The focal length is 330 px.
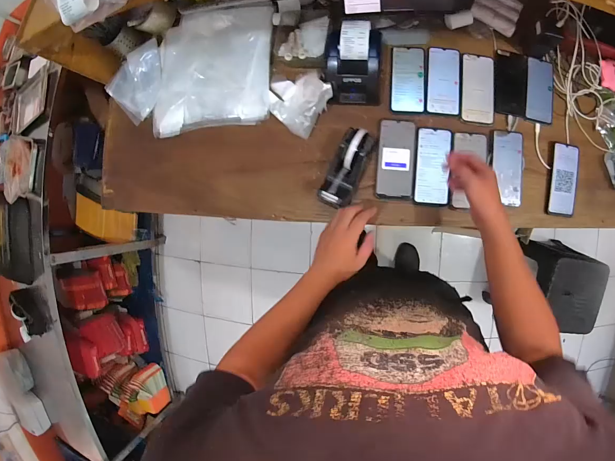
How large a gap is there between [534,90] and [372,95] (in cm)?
38.0

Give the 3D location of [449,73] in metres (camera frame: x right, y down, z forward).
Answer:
(0.297, -0.343, 0.599)

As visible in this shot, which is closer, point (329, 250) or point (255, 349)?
point (255, 349)

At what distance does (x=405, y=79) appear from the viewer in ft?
2.050

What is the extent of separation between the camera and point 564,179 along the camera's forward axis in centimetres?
55.5

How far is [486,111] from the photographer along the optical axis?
23.33 inches

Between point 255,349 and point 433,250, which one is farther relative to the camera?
point 433,250

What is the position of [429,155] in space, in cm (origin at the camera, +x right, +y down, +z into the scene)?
(25.0, -15.6, 62.9)

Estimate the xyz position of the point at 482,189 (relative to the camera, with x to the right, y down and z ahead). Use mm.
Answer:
(267, -61, 448)

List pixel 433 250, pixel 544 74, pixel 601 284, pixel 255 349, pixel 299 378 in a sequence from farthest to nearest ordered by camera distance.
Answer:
pixel 433 250, pixel 601 284, pixel 544 74, pixel 255 349, pixel 299 378

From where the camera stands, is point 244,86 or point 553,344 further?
point 244,86

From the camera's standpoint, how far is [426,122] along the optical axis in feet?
2.051

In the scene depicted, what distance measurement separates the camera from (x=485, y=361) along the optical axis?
0.815ft

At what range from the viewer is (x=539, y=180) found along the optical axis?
579 millimetres

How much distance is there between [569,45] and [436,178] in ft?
1.611

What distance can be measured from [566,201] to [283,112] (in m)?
0.682

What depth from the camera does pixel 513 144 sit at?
57.9 centimetres

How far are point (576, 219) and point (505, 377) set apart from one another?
582 millimetres

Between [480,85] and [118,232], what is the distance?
66.23 inches

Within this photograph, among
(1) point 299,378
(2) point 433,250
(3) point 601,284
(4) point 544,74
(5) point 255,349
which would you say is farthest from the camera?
(2) point 433,250

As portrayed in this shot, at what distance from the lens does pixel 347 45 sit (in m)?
0.571

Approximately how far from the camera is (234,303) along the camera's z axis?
1.681 m

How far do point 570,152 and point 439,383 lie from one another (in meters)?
0.649
